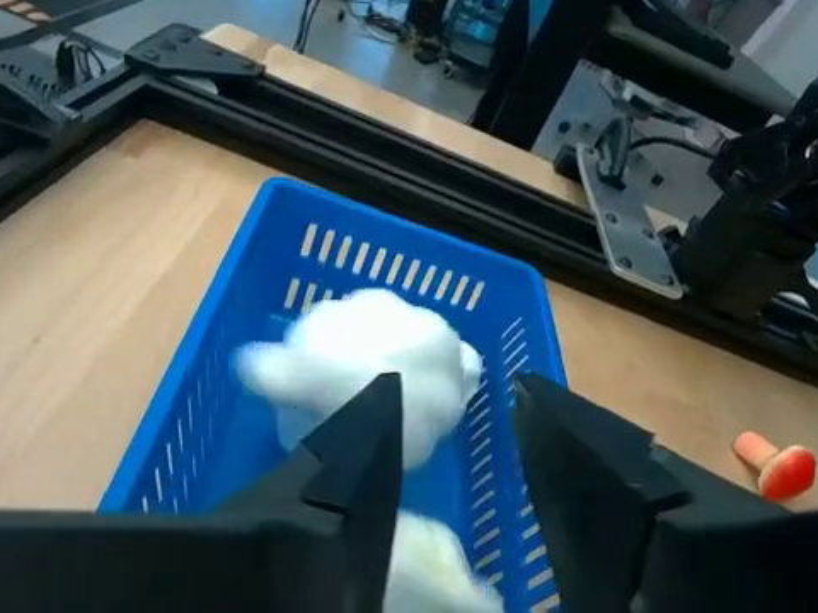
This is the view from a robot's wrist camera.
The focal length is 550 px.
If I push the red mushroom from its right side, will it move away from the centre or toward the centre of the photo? Toward the centre
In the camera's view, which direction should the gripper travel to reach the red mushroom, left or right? Right
